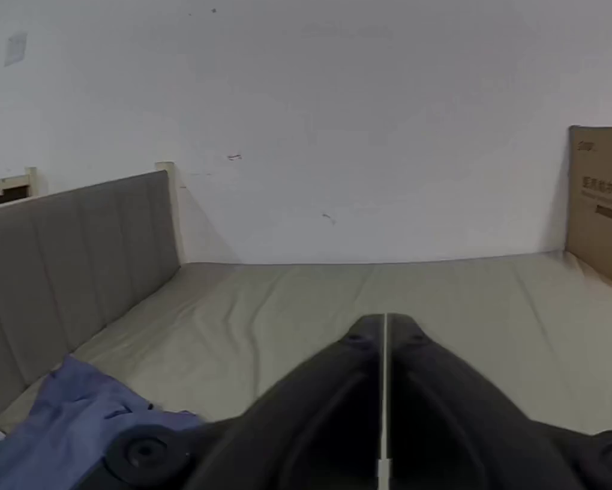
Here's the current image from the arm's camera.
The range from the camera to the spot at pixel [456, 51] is 935 mm.
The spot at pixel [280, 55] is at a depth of 1047 mm.
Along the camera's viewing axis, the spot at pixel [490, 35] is 889 mm out.
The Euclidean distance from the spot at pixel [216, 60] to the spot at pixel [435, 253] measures 1057 mm.
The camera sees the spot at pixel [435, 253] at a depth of 1170 mm.
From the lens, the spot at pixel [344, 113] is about 1074 mm away.
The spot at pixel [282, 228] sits 1232 mm from the camera.
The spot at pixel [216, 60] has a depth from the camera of 1088 mm.
